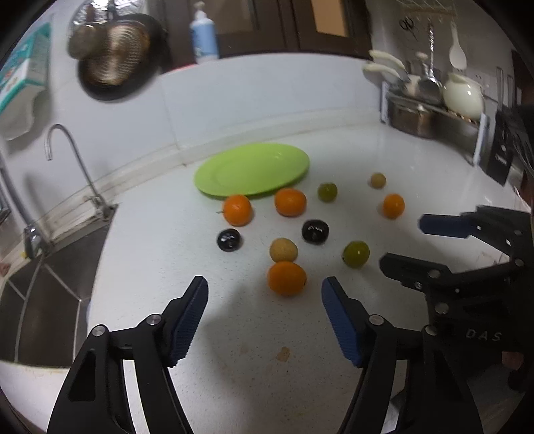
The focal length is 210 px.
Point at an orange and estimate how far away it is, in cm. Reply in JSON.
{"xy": [286, 277], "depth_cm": 17.0}
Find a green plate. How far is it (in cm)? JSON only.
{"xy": [249, 169], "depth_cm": 38.7}
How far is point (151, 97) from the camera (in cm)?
35.4
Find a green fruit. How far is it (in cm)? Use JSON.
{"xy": [356, 252], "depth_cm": 18.2}
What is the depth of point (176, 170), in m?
0.47
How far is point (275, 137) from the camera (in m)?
0.53
